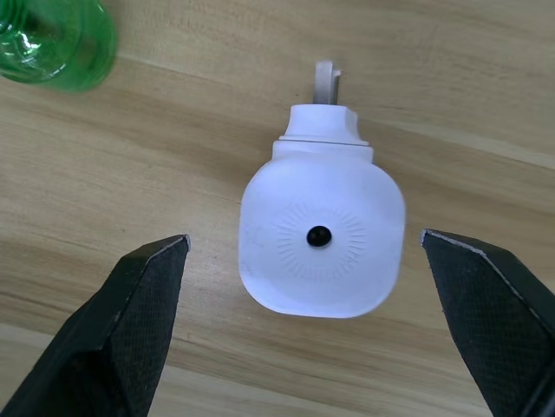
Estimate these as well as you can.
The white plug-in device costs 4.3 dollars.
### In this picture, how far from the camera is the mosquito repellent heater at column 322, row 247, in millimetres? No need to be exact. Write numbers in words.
one hundred six millimetres

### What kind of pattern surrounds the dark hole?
Fine radiating lines

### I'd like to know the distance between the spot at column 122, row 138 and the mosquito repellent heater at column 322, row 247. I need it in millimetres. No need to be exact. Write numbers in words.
one hundred three millimetres

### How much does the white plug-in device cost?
It costs 4.3 dollars.

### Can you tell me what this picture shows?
A white plug-in device with a dark hole in its front lies on a wooden surface between two black gripper fingers, with part of a green bottle nearby.

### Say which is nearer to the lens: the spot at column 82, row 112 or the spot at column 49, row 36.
the spot at column 49, row 36

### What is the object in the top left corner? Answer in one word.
Bottle

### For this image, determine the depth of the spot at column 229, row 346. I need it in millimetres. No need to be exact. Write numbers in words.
one hundred sixty-five millimetres

